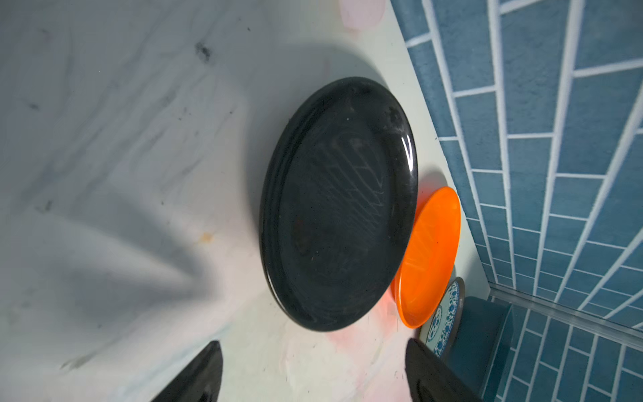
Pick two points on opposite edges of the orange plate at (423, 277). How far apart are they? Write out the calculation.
Actual size ≈ 14.7 cm
Edges: (404, 324), (455, 191)
Size in the image = sqrt((455 - 404)^2 + (324 - 191)^2) = 142 px
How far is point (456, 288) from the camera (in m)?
0.363
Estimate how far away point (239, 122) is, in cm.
10.4
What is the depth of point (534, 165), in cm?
25.3
